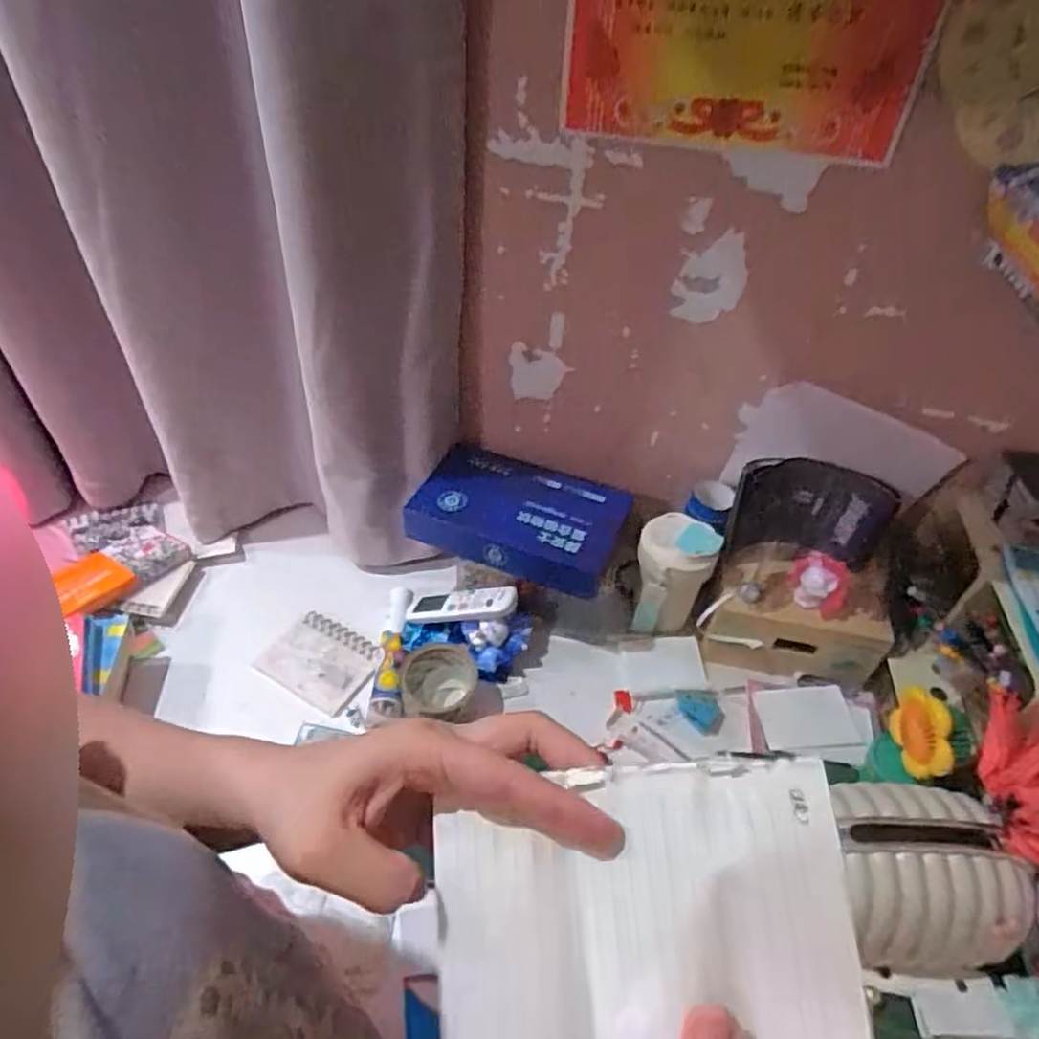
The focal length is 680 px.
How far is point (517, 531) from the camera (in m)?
0.78
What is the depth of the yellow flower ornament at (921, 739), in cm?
61.6
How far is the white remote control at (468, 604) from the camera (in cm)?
80.7
